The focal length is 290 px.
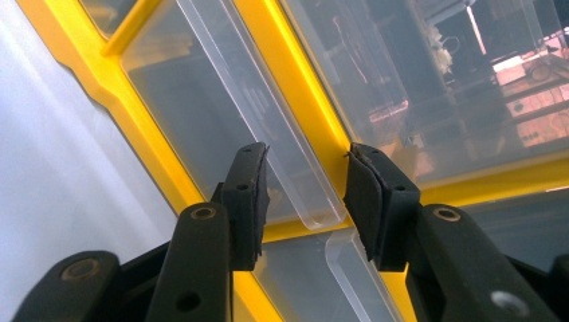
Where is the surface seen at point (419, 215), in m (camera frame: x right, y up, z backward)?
(0.032, -0.013, -0.069)

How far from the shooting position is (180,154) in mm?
159

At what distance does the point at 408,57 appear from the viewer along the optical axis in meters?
0.094

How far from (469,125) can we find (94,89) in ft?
0.547

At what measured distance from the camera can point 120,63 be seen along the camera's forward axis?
0.149 metres

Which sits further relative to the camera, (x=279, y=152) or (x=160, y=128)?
(x=160, y=128)

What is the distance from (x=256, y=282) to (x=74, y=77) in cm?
15.5

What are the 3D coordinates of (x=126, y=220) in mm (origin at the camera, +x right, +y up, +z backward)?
(-85, -32, -156)

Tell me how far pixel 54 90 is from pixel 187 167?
7.6 cm

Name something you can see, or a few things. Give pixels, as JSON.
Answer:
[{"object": "clear drawer handle", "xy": [309, 201]}]

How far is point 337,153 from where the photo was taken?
10.9 centimetres

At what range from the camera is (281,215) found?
0.458ft

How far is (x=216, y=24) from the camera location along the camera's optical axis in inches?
4.05

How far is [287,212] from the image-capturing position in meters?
0.137

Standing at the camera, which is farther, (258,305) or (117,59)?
(258,305)

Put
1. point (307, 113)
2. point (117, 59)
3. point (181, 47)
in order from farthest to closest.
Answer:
point (117, 59)
point (181, 47)
point (307, 113)

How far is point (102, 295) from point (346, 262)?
3.73 inches

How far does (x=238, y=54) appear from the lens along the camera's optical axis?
10.5cm
